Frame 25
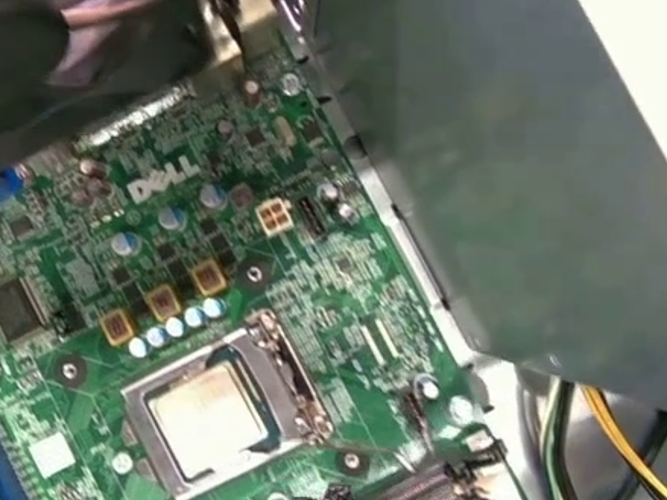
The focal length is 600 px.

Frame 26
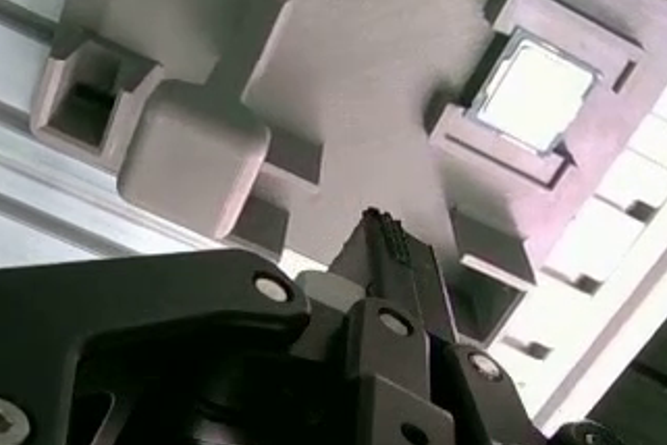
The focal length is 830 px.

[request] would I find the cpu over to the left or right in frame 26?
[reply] right
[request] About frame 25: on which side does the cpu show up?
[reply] left
